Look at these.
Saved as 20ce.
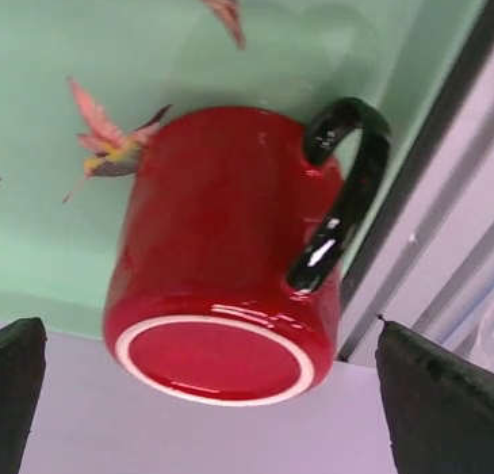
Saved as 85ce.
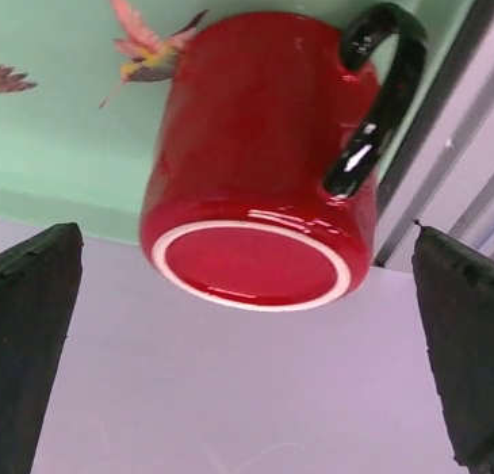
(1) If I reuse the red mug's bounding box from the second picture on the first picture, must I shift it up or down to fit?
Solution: down
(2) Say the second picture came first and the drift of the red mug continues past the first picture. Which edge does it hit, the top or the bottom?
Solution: the bottom
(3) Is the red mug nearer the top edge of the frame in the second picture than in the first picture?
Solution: yes
